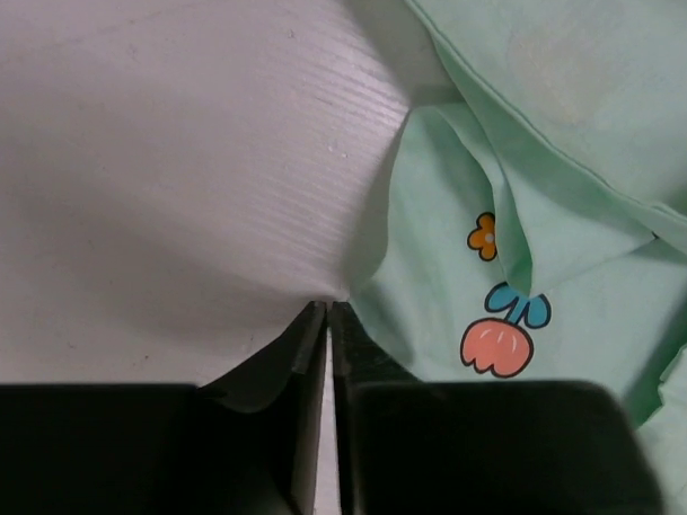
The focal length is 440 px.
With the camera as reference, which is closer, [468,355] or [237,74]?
[237,74]

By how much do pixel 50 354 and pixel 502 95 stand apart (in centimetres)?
15.8

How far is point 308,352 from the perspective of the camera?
9.9 cm

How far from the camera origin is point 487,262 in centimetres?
15.3

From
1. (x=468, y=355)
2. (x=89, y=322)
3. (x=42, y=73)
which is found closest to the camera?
(x=42, y=73)

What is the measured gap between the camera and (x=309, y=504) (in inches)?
4.11

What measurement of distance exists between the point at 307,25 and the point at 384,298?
0.09m

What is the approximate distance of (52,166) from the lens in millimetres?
123

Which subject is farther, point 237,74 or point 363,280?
point 363,280

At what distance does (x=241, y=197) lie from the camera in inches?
5.29

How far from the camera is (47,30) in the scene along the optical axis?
4.52 inches

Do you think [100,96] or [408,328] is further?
[408,328]

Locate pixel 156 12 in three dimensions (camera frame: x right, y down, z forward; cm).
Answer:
(-5.0, -6.6, 11.8)

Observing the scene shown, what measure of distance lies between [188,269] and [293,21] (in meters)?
0.08

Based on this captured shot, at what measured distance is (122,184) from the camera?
0.13 metres

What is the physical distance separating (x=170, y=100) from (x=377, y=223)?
7.1cm

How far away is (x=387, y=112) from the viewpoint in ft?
0.44

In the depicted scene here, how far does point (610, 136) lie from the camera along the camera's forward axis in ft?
0.46

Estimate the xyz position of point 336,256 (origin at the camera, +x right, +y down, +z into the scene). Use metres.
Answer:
(-0.002, 0.000, 0.145)

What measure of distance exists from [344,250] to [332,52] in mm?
60

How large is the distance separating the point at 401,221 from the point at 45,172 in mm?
106

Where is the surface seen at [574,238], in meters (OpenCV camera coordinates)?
(0.073, -0.006, 0.139)

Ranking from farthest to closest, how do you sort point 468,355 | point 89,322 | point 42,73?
point 468,355
point 89,322
point 42,73
